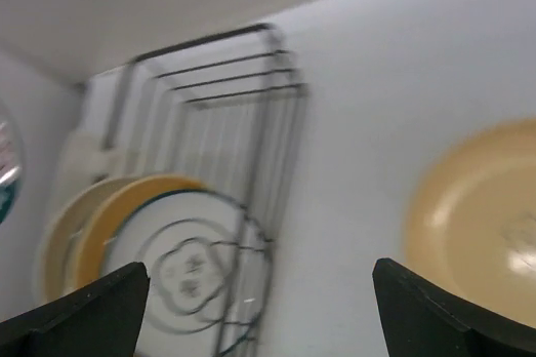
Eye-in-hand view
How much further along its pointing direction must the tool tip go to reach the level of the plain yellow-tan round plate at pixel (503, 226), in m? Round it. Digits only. 0.13
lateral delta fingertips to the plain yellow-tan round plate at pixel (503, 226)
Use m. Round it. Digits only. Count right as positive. 0.20
